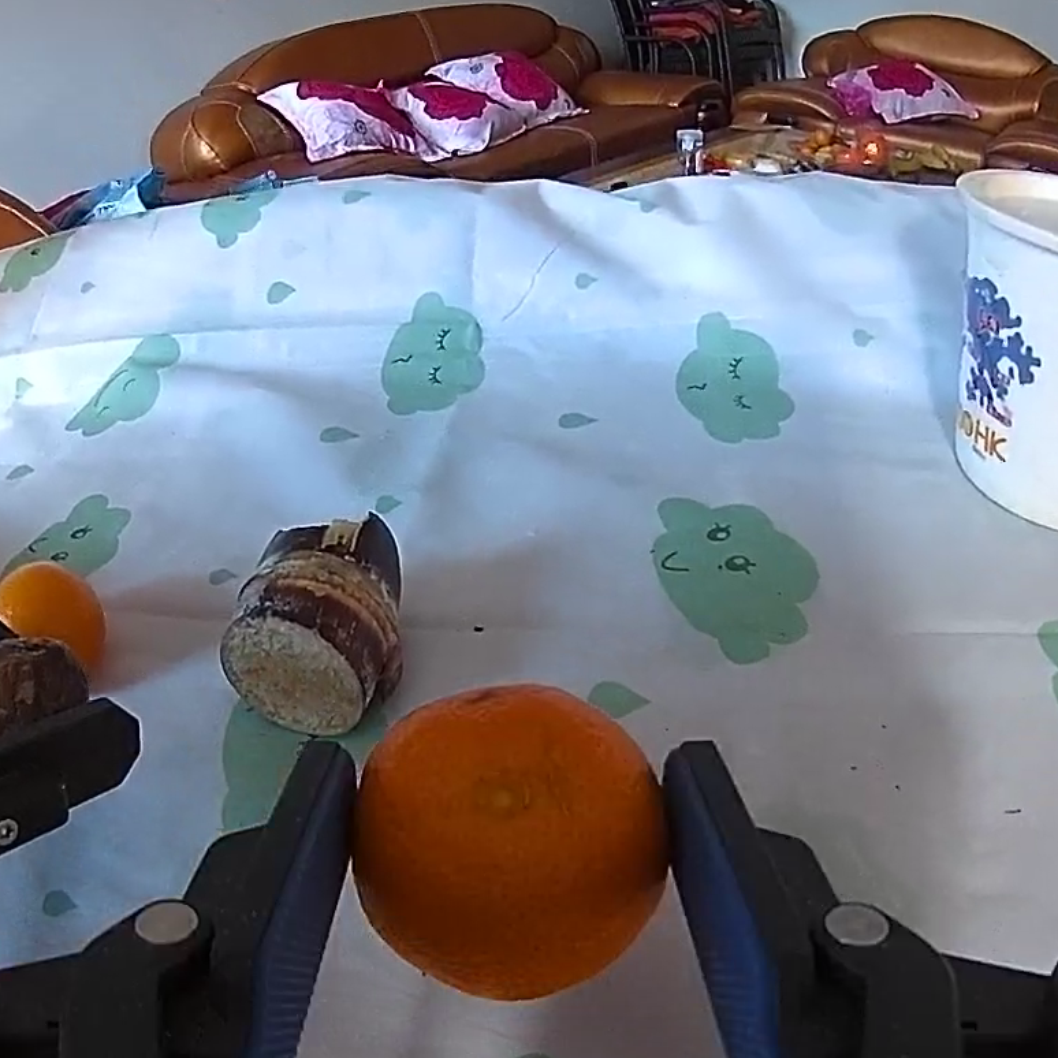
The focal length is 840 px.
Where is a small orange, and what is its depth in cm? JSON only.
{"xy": [511, 834], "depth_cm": 10.0}
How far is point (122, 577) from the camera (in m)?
0.248
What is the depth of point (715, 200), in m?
0.331
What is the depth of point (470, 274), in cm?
34.5
